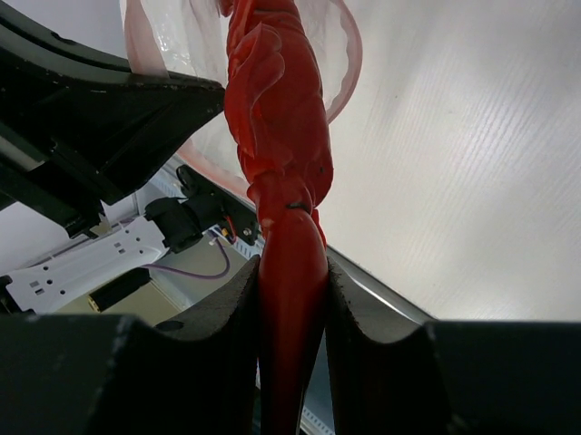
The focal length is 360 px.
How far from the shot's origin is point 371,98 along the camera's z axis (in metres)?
0.373

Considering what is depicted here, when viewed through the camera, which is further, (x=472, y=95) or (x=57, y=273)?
(x=57, y=273)

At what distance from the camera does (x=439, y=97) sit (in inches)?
12.97

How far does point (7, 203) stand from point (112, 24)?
62.9 cm

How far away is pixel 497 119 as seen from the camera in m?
0.308

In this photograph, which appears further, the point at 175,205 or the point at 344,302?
the point at 175,205

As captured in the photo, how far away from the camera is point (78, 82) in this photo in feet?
0.443

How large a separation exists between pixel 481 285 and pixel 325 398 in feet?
1.562

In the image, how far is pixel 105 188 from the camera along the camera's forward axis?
172mm

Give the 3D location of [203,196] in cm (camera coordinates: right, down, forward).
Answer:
(-16.1, -3.4, 63.5)

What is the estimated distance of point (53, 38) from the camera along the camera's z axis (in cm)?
14.7

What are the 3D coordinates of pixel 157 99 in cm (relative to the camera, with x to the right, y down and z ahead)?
(-6.5, -5.5, 16.8)

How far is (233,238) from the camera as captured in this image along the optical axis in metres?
0.662

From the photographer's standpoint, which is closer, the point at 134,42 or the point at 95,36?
the point at 134,42

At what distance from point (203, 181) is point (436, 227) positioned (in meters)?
0.407

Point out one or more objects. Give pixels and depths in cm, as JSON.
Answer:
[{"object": "lobster", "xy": [277, 118], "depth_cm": 13.5}]

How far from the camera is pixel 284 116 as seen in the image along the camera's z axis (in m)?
0.136

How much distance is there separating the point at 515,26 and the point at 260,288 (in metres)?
0.295
